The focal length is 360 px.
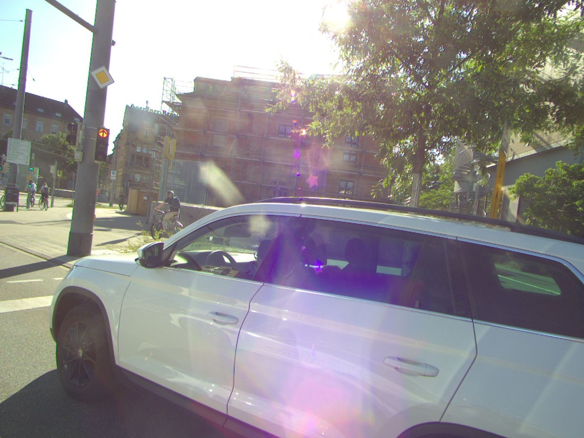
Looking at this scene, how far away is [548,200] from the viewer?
19.5 m

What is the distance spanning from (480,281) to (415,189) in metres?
4.11

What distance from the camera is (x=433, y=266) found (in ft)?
5.79

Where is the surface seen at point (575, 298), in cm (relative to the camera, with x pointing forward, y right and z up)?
(140, 113, -30)

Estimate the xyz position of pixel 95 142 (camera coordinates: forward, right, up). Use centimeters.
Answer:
(903, -482, 179)

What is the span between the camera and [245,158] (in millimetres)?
31757

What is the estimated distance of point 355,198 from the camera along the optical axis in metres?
32.4

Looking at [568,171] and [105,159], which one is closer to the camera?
[105,159]

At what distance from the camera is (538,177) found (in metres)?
20.3

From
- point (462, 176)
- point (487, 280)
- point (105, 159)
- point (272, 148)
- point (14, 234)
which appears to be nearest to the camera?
point (487, 280)

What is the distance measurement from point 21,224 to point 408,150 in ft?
52.3

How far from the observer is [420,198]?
186 inches

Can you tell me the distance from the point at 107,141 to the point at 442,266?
9.30 m

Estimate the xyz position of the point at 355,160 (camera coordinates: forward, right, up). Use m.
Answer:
(33.32, 5.91, 5.16)

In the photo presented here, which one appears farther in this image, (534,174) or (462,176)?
(462,176)

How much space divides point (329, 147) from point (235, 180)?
85.6 ft

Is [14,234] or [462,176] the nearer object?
[14,234]

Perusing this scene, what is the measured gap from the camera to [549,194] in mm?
19516

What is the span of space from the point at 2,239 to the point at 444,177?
12.1 metres

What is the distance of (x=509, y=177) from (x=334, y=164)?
14.2m

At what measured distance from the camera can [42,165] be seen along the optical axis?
230ft

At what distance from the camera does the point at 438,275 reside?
168 centimetres

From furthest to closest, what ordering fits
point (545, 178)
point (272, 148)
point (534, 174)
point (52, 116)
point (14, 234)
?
point (52, 116) > point (272, 148) > point (534, 174) > point (545, 178) > point (14, 234)
